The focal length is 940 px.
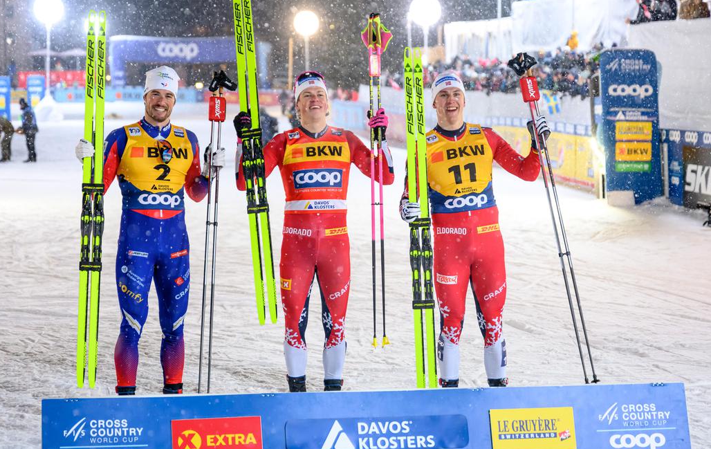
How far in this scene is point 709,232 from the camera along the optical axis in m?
12.9

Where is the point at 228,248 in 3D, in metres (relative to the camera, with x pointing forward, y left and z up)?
(12.21, 1.65, -0.31)

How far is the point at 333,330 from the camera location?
5.52 m

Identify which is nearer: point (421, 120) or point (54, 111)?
point (421, 120)

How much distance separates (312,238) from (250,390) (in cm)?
151

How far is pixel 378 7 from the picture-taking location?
56.1m

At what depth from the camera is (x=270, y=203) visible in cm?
1585

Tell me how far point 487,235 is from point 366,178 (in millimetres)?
15279

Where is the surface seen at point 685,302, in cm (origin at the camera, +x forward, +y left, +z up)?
(909, -318, -75)

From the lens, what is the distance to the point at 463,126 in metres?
5.56

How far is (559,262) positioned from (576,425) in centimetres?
656

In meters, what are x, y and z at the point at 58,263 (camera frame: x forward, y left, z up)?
(11.26, 3.56, -0.47)

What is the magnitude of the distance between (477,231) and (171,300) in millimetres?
1811

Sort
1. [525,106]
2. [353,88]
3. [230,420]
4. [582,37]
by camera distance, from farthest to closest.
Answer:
1. [353,88]
2. [582,37]
3. [525,106]
4. [230,420]

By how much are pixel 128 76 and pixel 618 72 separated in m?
47.5

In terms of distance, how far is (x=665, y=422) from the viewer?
187 inches

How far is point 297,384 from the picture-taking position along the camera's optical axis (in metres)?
5.53

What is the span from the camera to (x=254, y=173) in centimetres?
521

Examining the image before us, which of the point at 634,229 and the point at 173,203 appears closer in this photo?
the point at 173,203

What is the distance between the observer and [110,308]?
9.09 metres

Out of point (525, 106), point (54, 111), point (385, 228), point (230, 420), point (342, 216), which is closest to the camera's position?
point (230, 420)

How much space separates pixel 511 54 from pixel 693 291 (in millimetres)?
22605

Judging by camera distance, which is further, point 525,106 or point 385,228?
point 525,106
